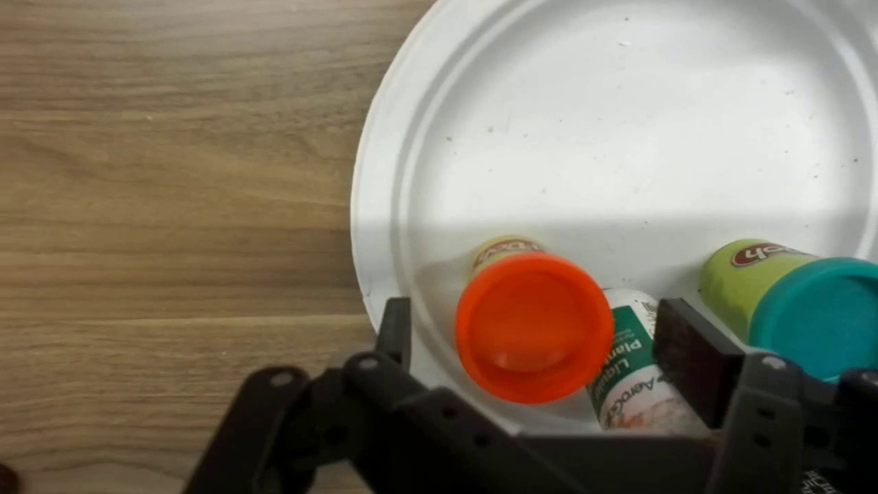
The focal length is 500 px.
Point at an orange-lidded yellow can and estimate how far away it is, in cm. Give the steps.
Location: (531, 330)
Opposite edges: (458, 300), (609, 351)
Size in pixels = sqrt((609 - 458)**2 + (351 - 300)**2) = 159 px
True size ~ 5.1 cm
Depth = focal length * true size / size in pixels = 500 * 5.1 / 159 = 16.0 cm
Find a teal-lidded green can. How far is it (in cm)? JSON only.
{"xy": [816, 315], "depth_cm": 16.4}
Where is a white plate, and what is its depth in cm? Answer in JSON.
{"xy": [638, 116], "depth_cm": 19.4}
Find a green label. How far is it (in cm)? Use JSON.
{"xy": [636, 363], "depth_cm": 15.9}
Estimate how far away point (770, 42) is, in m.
0.18
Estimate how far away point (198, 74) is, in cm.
18.9
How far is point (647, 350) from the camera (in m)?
0.16
